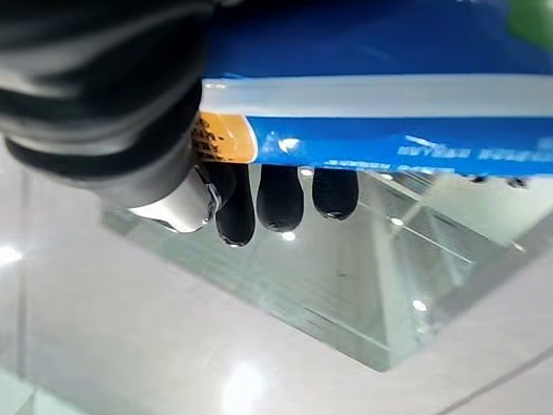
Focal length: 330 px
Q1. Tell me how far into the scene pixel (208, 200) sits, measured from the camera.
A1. 12 cm

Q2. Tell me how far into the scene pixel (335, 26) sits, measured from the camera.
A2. 8 cm

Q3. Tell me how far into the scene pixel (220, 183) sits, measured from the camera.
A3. 12 cm

